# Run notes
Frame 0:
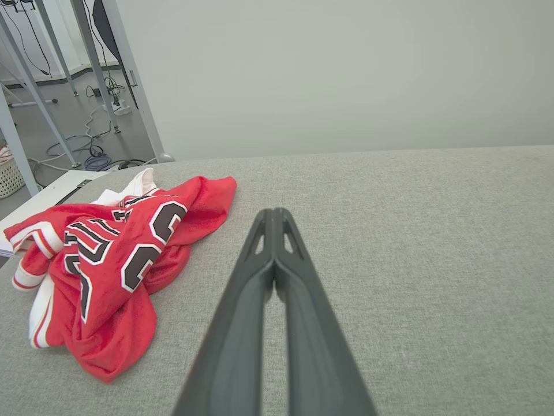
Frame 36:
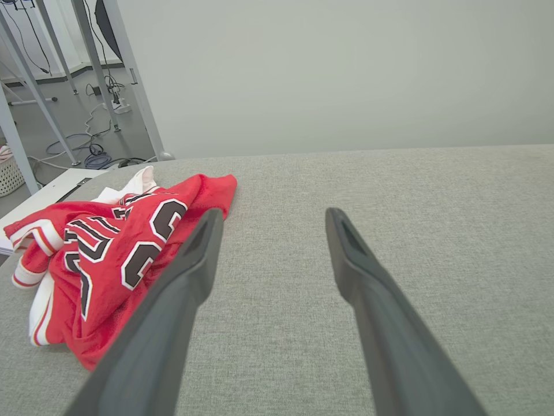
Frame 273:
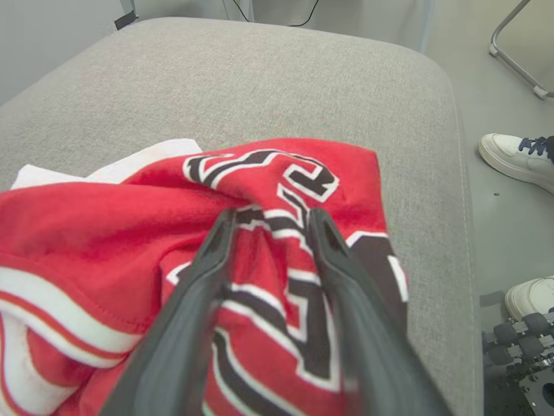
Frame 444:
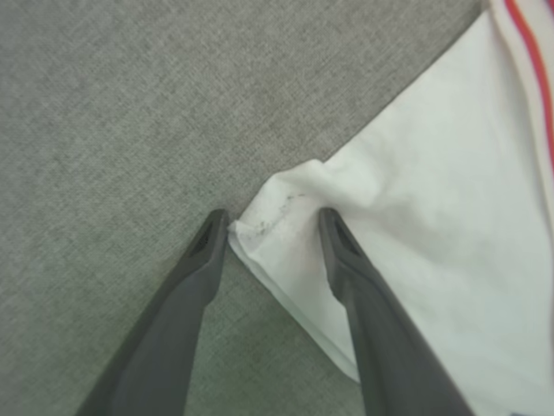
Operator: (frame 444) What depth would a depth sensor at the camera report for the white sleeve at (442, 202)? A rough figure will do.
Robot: 98 mm
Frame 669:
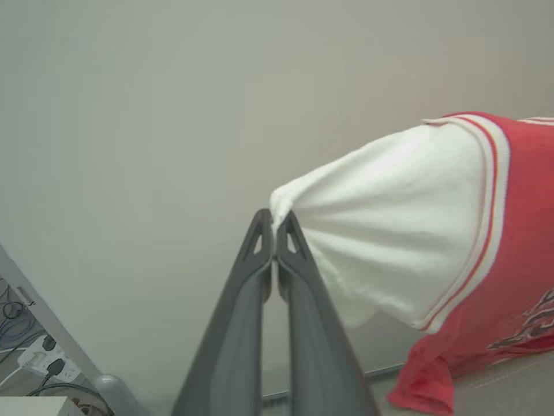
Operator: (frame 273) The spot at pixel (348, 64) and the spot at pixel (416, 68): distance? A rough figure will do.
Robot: 85 mm
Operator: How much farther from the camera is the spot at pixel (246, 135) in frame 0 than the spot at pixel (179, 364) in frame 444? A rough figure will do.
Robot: 622 mm
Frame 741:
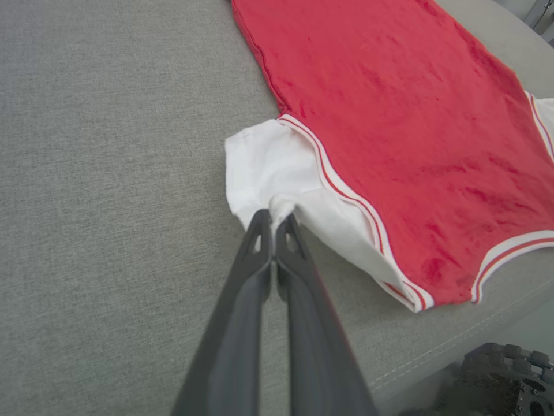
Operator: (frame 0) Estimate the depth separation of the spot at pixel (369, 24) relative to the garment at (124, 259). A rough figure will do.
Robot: 312 mm
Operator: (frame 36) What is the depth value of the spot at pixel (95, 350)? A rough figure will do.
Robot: 194 mm
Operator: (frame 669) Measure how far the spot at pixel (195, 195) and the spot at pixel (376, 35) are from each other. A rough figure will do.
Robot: 237 mm
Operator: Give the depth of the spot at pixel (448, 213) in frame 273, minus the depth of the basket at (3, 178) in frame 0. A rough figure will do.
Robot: -798 mm
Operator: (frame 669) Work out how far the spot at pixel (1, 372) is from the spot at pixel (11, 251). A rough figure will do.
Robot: 738 mm
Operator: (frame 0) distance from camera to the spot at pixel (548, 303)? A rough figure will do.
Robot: 232 mm
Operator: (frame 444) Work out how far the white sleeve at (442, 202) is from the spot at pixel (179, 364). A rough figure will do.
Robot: 95 mm
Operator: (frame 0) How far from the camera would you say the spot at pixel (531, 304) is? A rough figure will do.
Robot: 231 mm
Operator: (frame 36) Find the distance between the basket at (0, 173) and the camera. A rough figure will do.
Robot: 1005 mm
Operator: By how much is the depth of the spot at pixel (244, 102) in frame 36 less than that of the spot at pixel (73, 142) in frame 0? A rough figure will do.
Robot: 811 mm
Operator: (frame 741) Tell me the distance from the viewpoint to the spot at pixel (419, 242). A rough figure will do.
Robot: 211 mm
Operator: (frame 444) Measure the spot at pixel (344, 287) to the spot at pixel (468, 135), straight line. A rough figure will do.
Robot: 67 mm
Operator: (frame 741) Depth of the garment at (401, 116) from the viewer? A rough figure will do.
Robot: 260 mm
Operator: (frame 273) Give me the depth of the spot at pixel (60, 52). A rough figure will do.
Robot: 493 mm
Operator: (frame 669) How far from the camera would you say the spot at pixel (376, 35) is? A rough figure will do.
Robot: 254 mm
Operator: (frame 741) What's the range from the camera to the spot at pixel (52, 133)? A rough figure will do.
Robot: 173 mm
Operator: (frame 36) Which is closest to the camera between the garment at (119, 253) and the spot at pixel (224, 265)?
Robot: The garment at (119, 253)
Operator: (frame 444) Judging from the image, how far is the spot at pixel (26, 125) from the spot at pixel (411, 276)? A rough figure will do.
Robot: 142 mm
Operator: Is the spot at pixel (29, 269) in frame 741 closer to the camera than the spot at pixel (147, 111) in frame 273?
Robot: Yes
